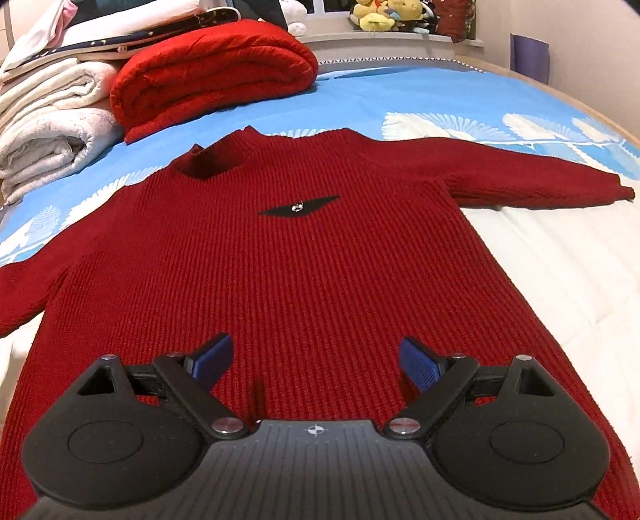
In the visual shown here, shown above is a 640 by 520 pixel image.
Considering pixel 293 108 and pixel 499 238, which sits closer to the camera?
pixel 499 238

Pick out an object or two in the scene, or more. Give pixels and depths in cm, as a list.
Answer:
- dark red ribbed knit sweater (303, 256): 26.7 cm

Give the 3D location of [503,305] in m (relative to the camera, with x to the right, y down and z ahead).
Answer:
(0.145, 0.028, 0.198)

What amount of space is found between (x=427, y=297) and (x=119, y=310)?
27.5 cm

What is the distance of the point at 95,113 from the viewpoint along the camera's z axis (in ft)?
1.944

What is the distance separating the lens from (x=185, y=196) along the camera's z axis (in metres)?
0.364

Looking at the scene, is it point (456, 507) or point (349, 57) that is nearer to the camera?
point (456, 507)

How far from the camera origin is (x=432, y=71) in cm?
85.5

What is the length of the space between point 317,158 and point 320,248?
16.3 centimetres

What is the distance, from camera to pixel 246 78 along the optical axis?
664 mm

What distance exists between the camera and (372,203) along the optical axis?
0.304 m

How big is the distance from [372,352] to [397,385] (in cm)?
3.0

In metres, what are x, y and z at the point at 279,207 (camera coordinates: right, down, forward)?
(-0.040, -0.067, 0.321)

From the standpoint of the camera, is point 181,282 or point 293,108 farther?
point 293,108

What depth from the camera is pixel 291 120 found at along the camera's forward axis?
22.64 inches

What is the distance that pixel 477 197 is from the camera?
29.4cm

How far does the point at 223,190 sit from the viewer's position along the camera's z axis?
1.194ft

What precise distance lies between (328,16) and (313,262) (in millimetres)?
2145
